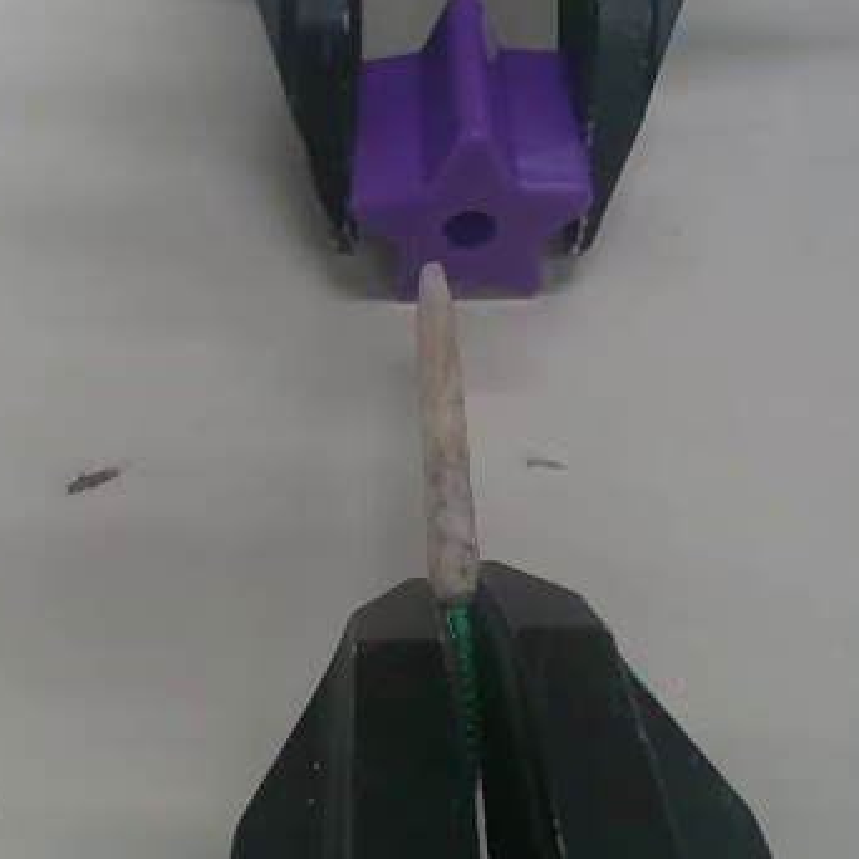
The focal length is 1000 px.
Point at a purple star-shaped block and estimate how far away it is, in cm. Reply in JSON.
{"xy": [470, 172], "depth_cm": 12.9}
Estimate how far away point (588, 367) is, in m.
0.14
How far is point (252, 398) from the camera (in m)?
0.14
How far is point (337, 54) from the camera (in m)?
0.13
